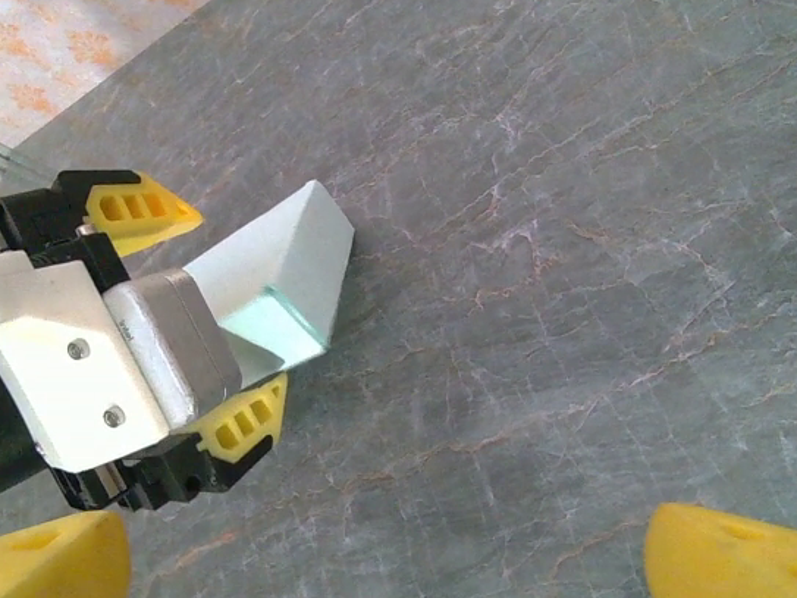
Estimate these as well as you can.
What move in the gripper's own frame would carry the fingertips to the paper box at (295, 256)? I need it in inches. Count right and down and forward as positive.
[-1.6, 0.9, 7.6]

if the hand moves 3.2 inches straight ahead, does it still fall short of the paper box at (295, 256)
yep

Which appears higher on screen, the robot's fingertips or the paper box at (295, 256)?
the paper box at (295, 256)

